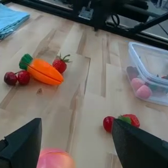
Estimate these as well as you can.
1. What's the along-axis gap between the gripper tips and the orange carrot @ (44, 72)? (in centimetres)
23.5 cm
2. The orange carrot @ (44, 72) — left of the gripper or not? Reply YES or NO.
YES
